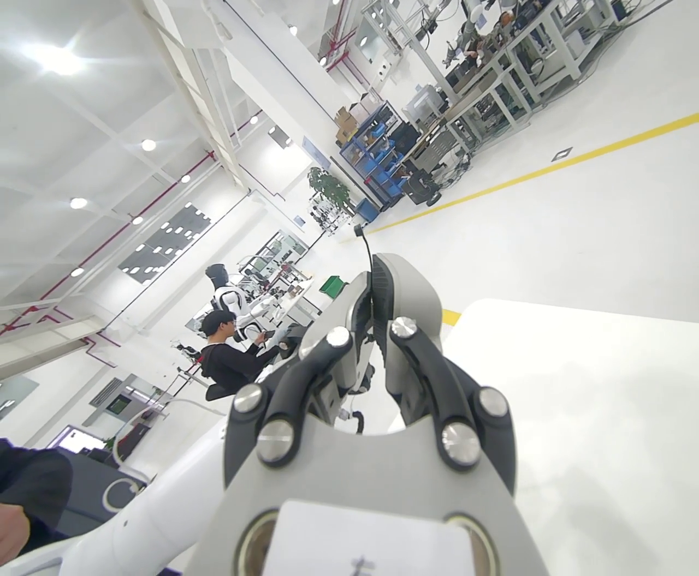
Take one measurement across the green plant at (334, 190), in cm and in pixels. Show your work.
Physical size ~ 108.4 cm
Edge pixels: (308, 172), (349, 201)
Apparent size = sqrt((349 - 308)**2 + (201 - 172)**2) = 50 px
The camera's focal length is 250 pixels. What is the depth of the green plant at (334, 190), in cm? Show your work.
Depth = focal length * physical size / apparent size = 250 * 108.4 / 50 = 542.0 cm
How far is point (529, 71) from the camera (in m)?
2.95
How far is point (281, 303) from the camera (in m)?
2.69
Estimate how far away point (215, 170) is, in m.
6.89
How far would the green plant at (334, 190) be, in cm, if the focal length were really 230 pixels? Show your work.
Depth = focal length * physical size / apparent size = 230 * 108.4 / 50 = 498.6 cm
